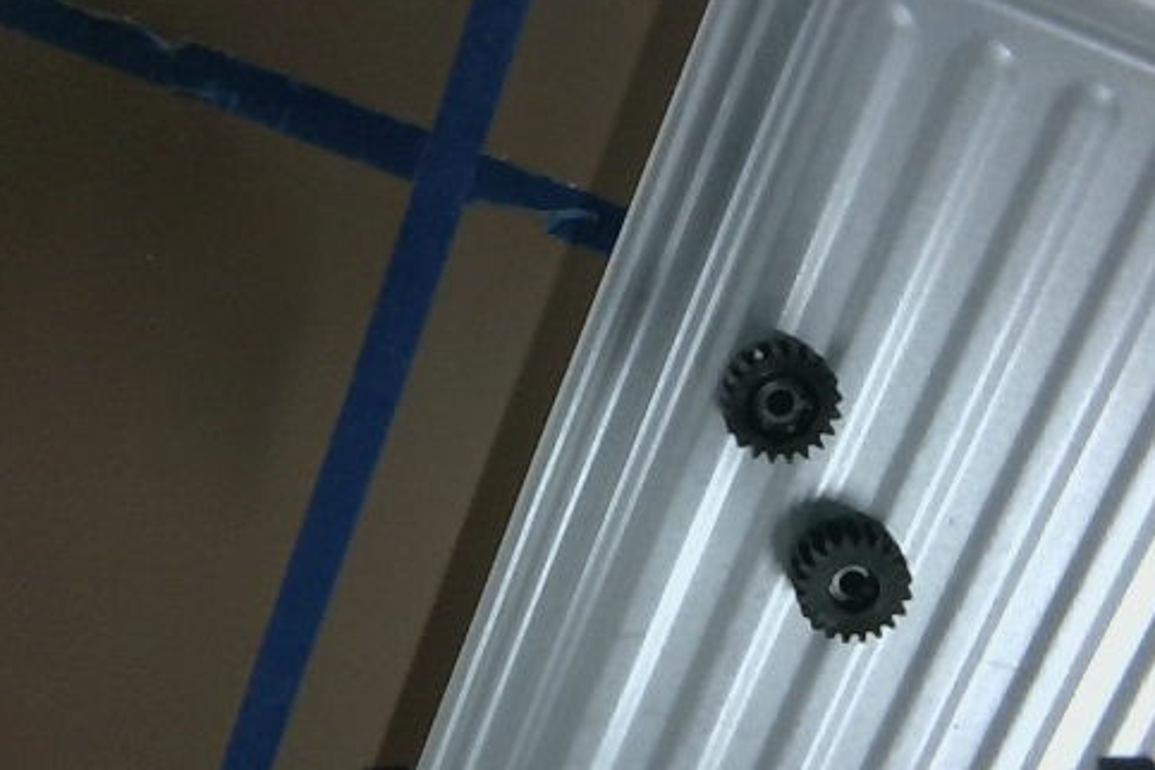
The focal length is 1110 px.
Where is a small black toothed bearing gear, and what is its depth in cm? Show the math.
Position in the image: (783, 398)
Edge pixels: (751, 345), (809, 452)
Span in pixels = √((809 − 751)² + (452 − 345)²) = 122 px
Actual span ≈ 2.1 cm
Distance from the camera = focal length × actual span ÷ span in pixels = 1110 × 2.1 ÷ 122 = 19.1 cm
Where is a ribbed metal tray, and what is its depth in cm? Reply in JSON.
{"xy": [1070, 166], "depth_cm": 19.5}
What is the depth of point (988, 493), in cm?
20.6
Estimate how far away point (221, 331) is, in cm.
20.6
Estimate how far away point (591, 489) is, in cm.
20.7
